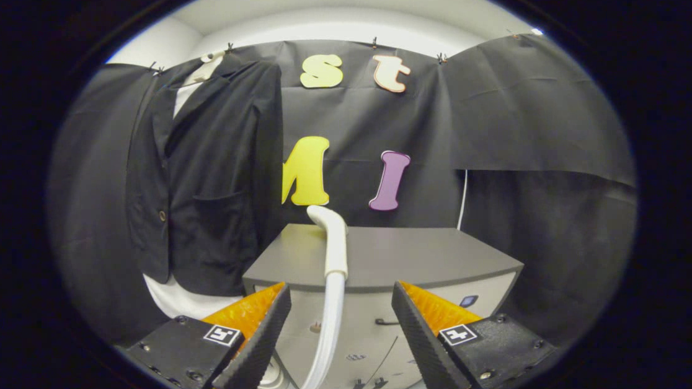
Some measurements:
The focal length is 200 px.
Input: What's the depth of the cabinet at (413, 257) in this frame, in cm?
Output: Maybe 32.5 cm.
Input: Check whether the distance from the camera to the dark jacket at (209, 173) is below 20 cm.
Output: no
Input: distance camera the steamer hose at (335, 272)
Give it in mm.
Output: Around 210 mm.
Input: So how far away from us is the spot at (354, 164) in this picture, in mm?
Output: Close to 731 mm.
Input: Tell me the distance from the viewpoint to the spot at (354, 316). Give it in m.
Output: Estimated at 0.235 m.
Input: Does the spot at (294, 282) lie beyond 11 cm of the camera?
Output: yes
